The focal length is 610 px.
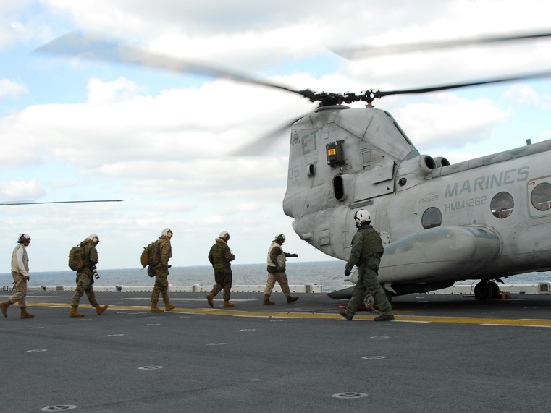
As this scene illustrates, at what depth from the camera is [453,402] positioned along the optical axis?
14.3ft

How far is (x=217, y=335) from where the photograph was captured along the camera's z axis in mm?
9235

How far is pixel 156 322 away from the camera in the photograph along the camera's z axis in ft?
39.2

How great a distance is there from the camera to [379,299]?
10.3m

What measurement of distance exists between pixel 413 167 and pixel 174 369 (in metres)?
9.60

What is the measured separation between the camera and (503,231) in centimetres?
1225

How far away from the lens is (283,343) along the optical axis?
8015 millimetres

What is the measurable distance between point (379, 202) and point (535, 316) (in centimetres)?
540

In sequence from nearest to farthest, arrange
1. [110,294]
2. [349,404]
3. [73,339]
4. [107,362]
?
[349,404], [107,362], [73,339], [110,294]

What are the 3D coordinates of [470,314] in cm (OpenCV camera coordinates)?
(359, 200, 1109)

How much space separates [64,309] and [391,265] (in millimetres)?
9655

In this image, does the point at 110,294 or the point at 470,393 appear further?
the point at 110,294

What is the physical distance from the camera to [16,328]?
11702 mm

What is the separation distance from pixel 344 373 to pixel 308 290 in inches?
715

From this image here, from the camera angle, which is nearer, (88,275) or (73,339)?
(73,339)

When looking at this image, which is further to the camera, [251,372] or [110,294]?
[110,294]

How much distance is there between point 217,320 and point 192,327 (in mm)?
1173

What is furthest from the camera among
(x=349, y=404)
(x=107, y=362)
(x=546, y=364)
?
(x=107, y=362)

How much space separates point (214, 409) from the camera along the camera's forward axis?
450 cm

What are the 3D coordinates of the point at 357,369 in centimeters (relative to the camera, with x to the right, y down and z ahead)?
(79, 158, 584)

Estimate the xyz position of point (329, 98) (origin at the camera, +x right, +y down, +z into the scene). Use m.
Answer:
(1.45, -2.91, 16.30)

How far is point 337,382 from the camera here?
5312 mm

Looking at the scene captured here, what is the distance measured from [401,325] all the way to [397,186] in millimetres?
5574
